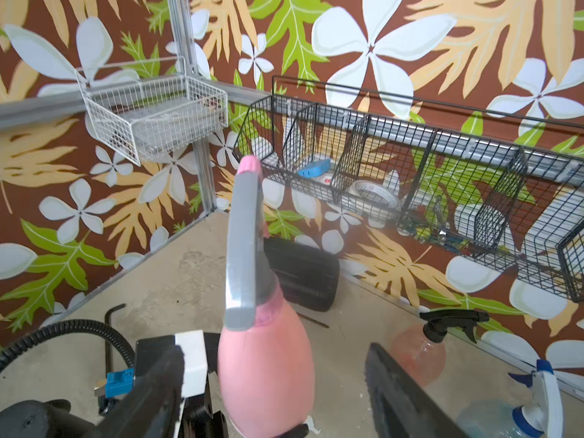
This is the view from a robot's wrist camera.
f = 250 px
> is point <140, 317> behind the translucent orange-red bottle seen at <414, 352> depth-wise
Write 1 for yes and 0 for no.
1
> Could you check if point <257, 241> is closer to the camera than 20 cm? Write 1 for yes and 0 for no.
1
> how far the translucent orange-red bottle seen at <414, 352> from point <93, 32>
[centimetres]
84.1 cm.
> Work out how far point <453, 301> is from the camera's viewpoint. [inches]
23.8 in.
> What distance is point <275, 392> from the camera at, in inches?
6.6 in.
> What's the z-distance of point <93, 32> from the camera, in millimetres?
455 mm.
